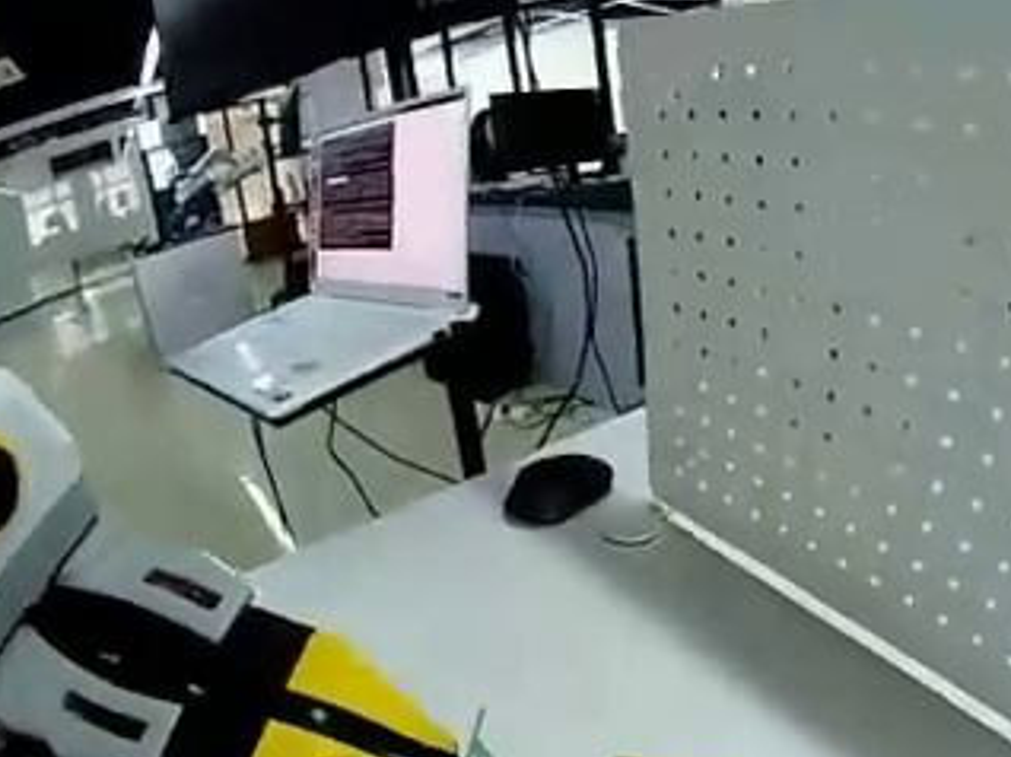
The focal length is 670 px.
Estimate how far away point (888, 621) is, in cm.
34.5
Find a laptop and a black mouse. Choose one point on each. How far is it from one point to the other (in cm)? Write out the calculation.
Laptop: pixel (386, 294), depth ≈ 80.4 cm
Black mouse: pixel (554, 491), depth ≈ 56.1 cm
Offset across the image ≈ 28.5 cm
Depth offset = 80.4 - 56.1 = 24.3 cm
Total distance = √(offset across the image² + depth offset²) = √(28.5² + 24.3²) = 37.5 cm
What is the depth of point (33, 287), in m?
5.010
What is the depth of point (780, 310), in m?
0.356
